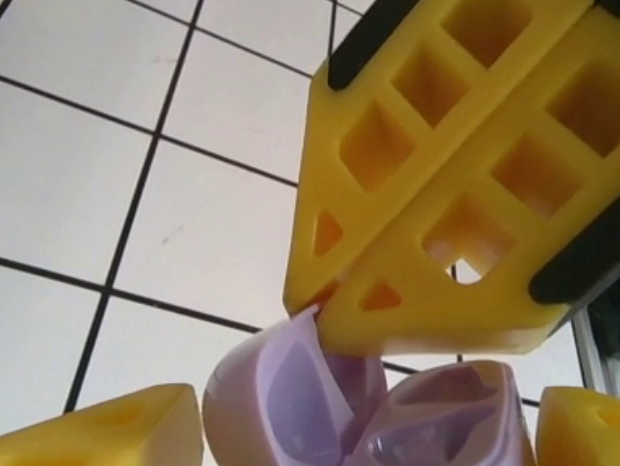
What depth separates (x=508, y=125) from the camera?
84 mm

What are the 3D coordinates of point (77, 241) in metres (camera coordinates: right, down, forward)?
(-0.109, 0.003, 0.313)

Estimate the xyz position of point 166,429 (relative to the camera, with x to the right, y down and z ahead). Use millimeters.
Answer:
(-18, 25, 84)

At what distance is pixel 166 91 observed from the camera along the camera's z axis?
15.10 inches

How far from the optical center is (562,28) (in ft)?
0.263

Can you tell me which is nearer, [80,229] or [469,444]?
[469,444]

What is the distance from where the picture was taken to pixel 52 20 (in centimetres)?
37.3

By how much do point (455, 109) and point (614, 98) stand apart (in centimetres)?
2.1

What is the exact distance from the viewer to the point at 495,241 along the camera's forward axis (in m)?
0.088

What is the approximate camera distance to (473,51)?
9.2 cm

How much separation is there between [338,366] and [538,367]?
1.119 ft

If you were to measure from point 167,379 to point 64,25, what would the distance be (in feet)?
0.707

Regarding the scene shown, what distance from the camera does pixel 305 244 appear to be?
0.097 meters

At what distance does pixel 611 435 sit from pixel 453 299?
0.025 meters

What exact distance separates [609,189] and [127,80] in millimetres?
341

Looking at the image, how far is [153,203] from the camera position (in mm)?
341

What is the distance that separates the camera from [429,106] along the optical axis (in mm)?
96

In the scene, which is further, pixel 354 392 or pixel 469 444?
pixel 354 392

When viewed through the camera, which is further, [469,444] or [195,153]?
[195,153]

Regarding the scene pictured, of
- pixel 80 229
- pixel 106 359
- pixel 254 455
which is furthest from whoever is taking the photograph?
pixel 80 229

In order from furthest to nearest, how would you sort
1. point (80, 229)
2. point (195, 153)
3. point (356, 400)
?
1. point (195, 153)
2. point (80, 229)
3. point (356, 400)

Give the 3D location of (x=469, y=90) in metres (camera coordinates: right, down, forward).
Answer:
(0.022, -0.020, 0.086)
